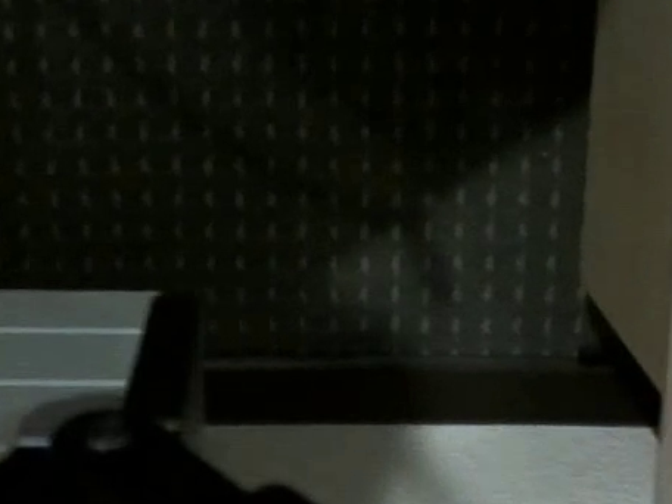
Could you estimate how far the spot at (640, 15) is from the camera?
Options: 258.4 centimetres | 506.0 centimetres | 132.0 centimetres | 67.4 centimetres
67.4 centimetres
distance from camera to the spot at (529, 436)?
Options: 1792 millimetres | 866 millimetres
866 millimetres
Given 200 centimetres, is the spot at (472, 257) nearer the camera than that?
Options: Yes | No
Yes
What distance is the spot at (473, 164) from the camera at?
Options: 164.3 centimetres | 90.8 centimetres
90.8 centimetres
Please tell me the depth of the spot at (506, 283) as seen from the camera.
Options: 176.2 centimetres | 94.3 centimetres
94.3 centimetres
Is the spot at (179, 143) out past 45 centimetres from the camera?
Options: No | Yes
Yes
